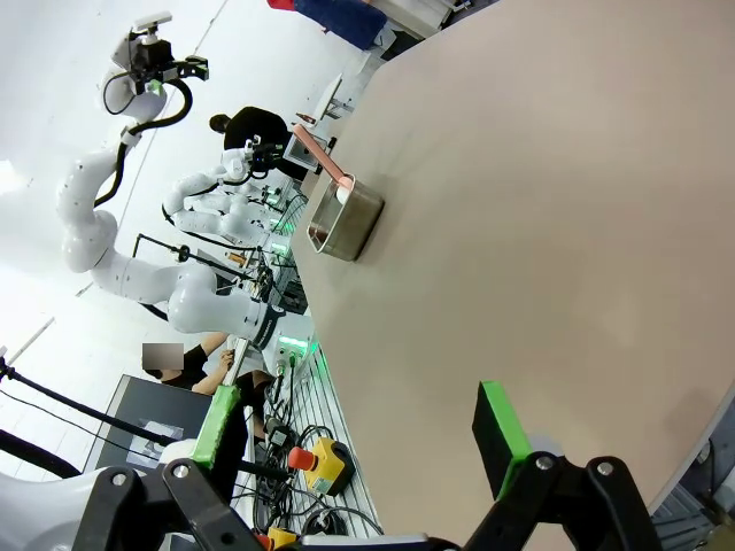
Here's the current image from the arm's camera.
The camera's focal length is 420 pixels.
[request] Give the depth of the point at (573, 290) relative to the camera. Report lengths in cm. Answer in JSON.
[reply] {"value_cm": 24}
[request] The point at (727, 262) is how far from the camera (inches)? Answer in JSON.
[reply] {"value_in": 6}
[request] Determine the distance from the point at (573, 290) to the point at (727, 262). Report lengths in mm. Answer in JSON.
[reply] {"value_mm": 103}
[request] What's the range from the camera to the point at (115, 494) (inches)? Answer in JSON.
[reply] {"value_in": 3}
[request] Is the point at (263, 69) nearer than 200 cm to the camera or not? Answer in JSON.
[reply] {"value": false}
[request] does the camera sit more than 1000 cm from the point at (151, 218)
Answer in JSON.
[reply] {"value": false}
